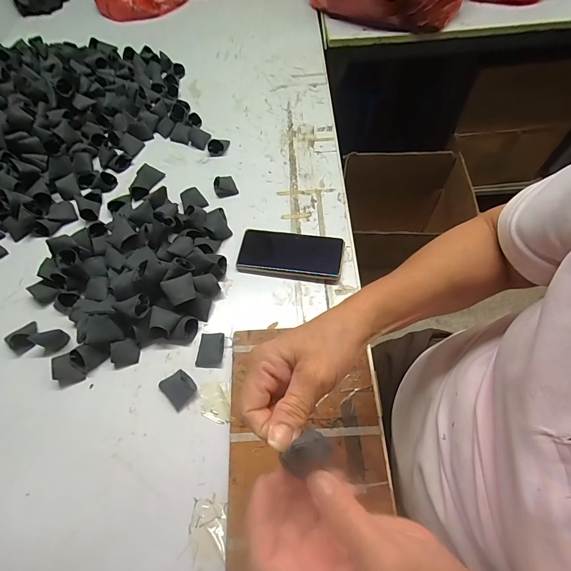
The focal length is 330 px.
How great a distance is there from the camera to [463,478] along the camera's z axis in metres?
0.292

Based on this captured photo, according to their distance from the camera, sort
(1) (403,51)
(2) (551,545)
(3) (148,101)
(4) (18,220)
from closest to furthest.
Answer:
(2) (551,545)
(4) (18,220)
(3) (148,101)
(1) (403,51)

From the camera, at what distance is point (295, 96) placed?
2.427 ft

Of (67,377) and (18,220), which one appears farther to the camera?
(18,220)

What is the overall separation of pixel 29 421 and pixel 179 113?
0.603 meters

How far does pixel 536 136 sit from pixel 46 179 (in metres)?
1.428

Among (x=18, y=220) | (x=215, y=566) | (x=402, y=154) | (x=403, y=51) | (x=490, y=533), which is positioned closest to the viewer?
(x=490, y=533)

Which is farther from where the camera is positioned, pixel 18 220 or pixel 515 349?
pixel 18 220

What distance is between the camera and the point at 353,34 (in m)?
0.812

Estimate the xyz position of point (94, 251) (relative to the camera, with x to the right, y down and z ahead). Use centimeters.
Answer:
(-30.8, -5.4, 53.7)

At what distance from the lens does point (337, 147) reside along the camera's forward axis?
2.144 ft

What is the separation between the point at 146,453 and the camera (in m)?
0.402

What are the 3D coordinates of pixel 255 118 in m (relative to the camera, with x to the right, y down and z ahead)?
(-0.065, -0.357, 0.713)

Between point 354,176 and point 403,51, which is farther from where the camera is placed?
point 354,176

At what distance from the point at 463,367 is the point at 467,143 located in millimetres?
1039

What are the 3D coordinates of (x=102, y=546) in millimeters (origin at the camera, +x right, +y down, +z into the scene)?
(-199, 284, 359)

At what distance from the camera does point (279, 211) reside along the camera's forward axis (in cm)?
58.2

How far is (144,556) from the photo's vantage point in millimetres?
353

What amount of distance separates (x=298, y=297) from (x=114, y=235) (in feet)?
0.986

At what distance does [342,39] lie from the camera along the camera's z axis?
81.5 cm

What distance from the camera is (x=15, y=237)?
57.7 cm

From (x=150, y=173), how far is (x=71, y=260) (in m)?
0.226

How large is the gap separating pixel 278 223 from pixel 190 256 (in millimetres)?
161
